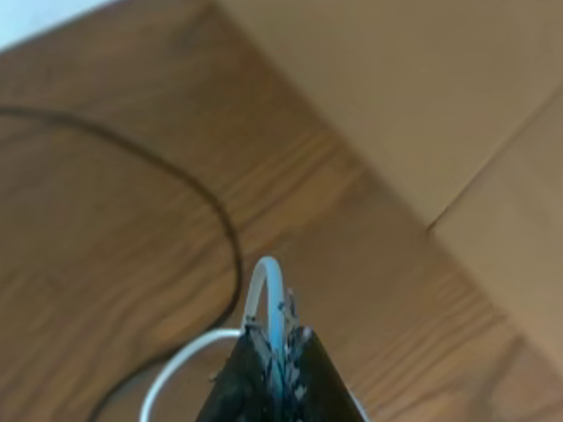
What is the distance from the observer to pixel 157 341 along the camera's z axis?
18.31 inches

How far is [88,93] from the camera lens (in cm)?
55.7

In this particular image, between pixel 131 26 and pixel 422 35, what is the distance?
1.122ft

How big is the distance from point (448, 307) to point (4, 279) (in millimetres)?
388

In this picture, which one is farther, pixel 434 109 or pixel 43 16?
pixel 43 16

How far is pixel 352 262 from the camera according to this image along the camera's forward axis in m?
0.516

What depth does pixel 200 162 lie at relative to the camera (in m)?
0.540

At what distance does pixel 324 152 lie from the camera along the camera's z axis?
0.562 metres

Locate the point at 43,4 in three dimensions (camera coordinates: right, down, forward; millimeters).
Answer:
(-245, -213, 556)

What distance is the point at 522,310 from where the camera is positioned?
48.9cm

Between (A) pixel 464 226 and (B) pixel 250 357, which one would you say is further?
(A) pixel 464 226

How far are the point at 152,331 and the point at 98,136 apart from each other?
19.9 cm

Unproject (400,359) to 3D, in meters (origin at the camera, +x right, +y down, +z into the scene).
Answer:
(0.101, 0.125, 0.484)

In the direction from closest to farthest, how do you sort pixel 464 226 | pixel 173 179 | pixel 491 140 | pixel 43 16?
1. pixel 491 140
2. pixel 464 226
3. pixel 173 179
4. pixel 43 16

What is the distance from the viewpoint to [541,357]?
49.9 cm

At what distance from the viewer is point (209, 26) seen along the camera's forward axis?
61.3 centimetres

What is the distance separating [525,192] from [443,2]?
0.148 meters

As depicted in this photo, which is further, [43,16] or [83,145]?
[43,16]

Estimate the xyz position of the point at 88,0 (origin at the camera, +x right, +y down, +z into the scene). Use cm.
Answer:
(-21.1, -22.9, 59.1)

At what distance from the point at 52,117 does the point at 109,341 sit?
0.230 metres

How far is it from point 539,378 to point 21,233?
0.468m

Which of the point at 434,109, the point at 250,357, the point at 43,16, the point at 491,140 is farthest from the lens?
the point at 43,16

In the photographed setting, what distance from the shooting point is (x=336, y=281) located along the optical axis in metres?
0.507
